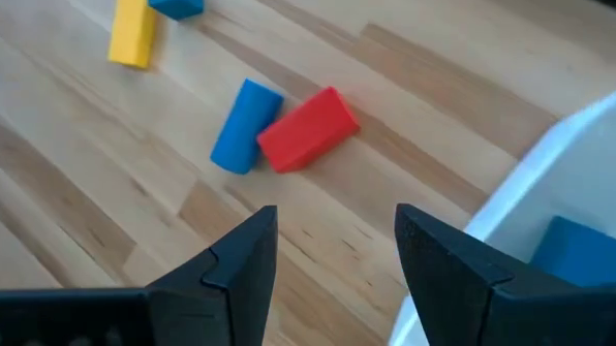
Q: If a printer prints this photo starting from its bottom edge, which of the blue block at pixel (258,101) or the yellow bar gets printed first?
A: The blue block.
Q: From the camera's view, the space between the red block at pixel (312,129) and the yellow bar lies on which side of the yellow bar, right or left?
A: Right.
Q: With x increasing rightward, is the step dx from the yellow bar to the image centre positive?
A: Yes.
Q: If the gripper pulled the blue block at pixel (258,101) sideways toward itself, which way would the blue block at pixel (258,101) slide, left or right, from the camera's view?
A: Right.
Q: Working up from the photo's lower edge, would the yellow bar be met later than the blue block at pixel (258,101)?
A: Yes.
